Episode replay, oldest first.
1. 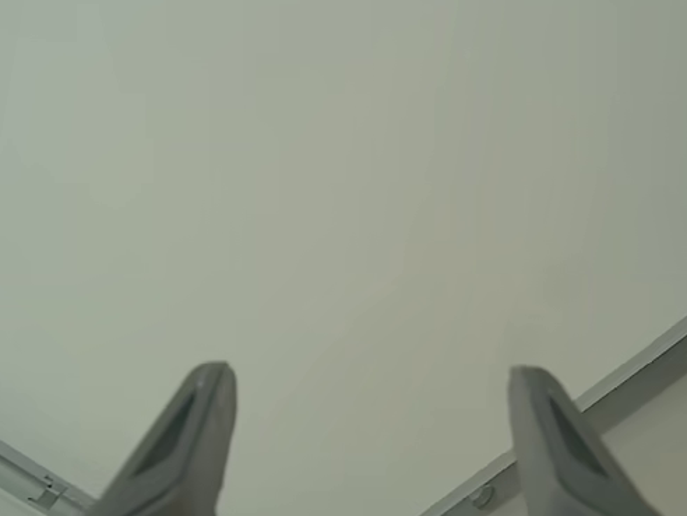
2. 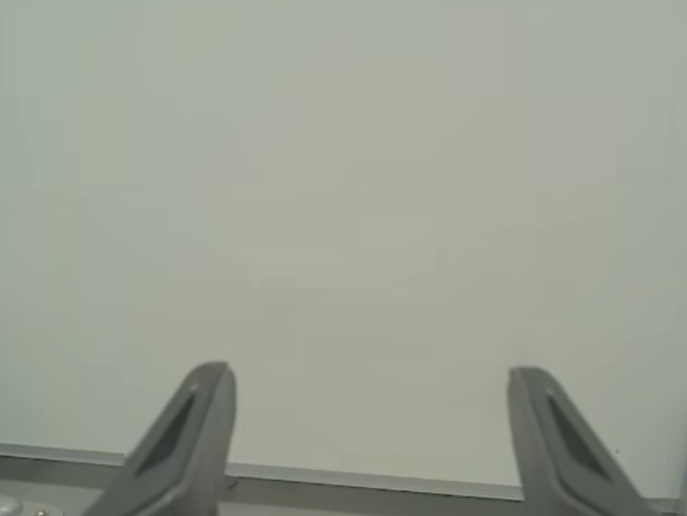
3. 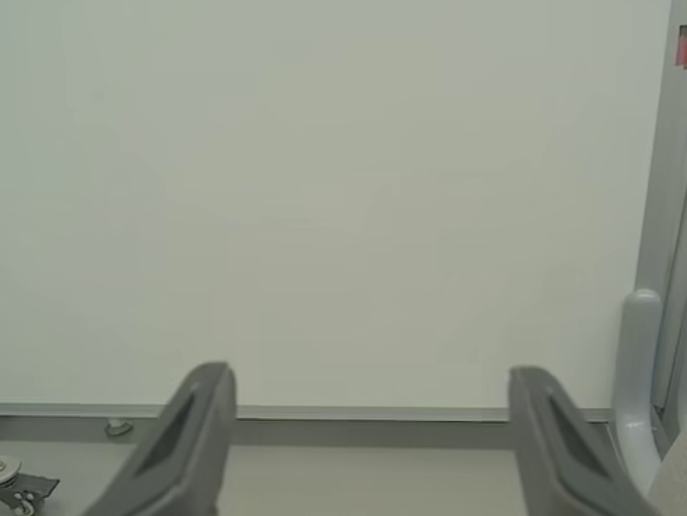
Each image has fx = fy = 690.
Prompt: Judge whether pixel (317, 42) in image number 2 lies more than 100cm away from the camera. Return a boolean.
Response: false

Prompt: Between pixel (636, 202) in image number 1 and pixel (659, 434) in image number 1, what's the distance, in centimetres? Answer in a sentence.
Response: That's roughly 27.2cm.

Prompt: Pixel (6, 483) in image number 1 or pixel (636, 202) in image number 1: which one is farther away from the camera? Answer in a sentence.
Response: Pixel (6, 483) in image number 1 is further away.

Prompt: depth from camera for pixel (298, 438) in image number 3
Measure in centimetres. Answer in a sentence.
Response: It's roughly 90.3cm from the lens.

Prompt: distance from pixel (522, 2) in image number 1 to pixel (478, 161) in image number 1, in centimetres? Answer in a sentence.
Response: I'd say 15.0cm.

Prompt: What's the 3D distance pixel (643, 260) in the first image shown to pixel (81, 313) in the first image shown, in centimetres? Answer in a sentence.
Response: I get 64.4cm.

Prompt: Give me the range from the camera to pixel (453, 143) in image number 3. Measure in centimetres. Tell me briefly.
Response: Around 69.9cm.

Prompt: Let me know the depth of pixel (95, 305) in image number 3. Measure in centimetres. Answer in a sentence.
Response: I'd say 82.2cm.

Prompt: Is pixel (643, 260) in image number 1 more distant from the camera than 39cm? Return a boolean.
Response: true

